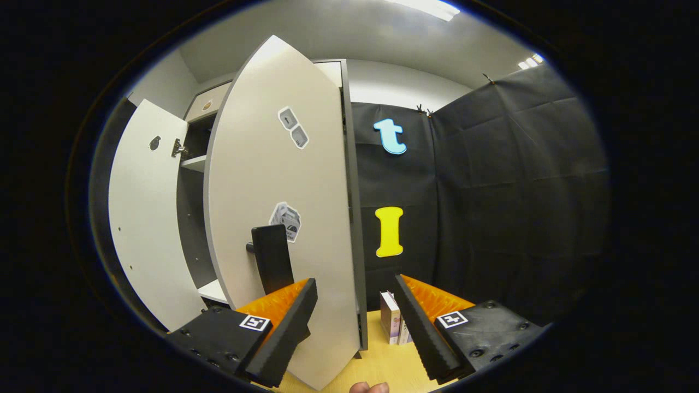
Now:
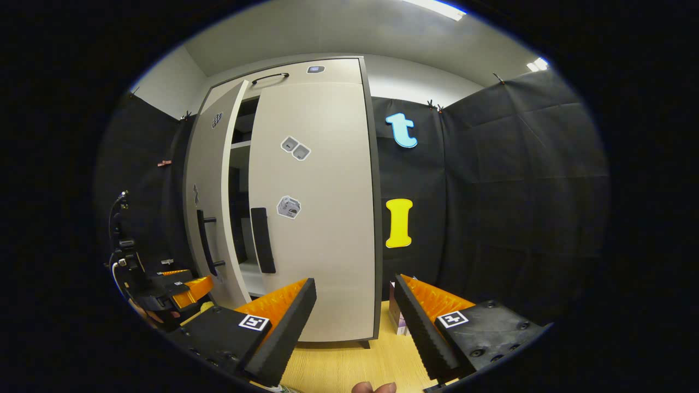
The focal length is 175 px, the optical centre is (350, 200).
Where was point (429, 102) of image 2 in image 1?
[418, 107]
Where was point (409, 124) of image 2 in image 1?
[398, 130]
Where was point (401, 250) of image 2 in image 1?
[391, 259]
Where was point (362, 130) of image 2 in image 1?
[340, 136]
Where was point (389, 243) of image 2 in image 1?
[379, 252]
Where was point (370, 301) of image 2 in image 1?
[354, 314]
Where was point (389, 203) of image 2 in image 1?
[378, 211]
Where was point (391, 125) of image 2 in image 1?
[379, 132]
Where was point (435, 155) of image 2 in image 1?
[425, 161]
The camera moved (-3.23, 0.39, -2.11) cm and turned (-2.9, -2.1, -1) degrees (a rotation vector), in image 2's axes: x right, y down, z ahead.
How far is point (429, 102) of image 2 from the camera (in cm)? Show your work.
Match in image 1: (418, 107)
Lens distortion: too large to triangulate
Estimated depth ≈ 111.6 cm
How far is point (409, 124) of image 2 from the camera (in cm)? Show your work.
Match in image 1: (398, 130)
Lens distortion: too large to triangulate
Estimated depth ≈ 104.7 cm
